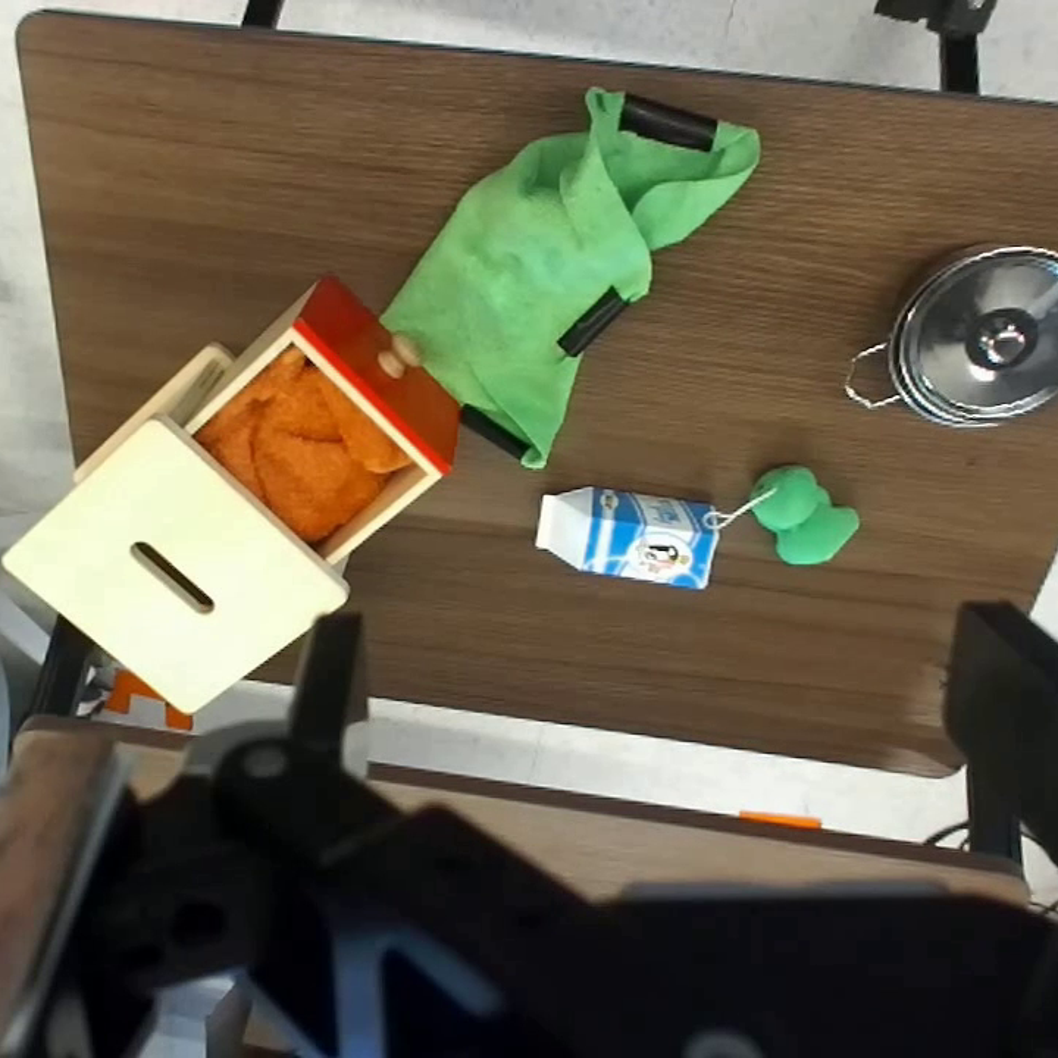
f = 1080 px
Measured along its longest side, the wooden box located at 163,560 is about 27cm.
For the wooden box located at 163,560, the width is 18cm.
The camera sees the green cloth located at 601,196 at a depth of 54cm.
